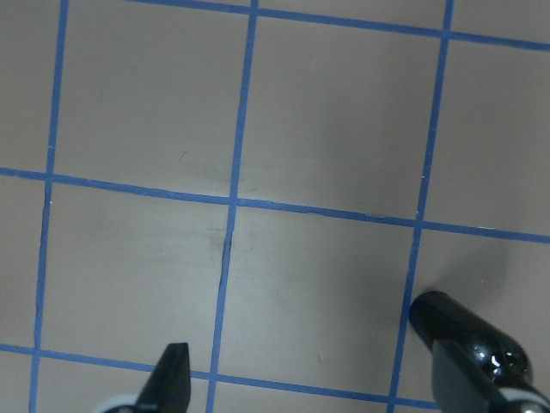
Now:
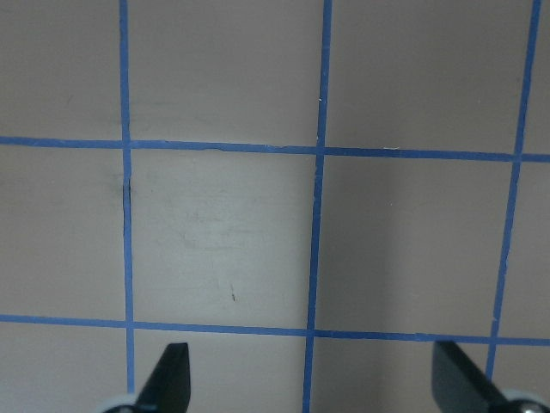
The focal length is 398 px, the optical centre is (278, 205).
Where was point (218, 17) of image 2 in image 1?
[335, 93]
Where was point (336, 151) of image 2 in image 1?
[433, 226]
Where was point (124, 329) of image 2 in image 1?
[206, 381]
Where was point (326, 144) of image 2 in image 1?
[424, 219]
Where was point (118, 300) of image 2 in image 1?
[204, 352]
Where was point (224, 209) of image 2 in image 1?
[320, 271]
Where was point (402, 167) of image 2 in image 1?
[496, 246]
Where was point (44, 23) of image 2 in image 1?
[169, 83]
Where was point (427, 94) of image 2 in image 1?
[524, 179]
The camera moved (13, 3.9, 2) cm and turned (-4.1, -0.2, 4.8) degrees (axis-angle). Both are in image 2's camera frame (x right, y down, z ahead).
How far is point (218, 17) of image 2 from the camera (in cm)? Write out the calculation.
Match in image 1: (335, 93)
Lens distortion: small
With the camera's turn undone = (335, 93) rotated by (4.1, 0.2, -4.8) degrees = (327, 57)
Shift in x = 327 − 218 = 109 px
Pixels from centre = 327 − 278 = 49 px
Depth = (focal length × move right − pixels from centre × move ahead) ÷ shift = (398 × 13 − 49 × 2) ÷ 109 = (5174 − 98) ÷ 109 = 5076 ÷ 109 = 46.6 cm
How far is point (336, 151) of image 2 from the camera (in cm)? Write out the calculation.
Match in image 1: (433, 226)
Lens distortion: small
With the camera's turn undone = (433, 226) rotated by (4.1, 0.2, -4.8) degrees = (435, 184)
Shift in x = 435 − 336 = 99 px
Pixels from centre = 435 − 278 = 157 px
Depth = (focal length × move right − pixels from centre × move ahead) ÷ shift = (398 × 13 − 157 × 2) ÷ 99 = (5174 − 314) ÷ 99 = 4860 ÷ 99 = 49.1 cm
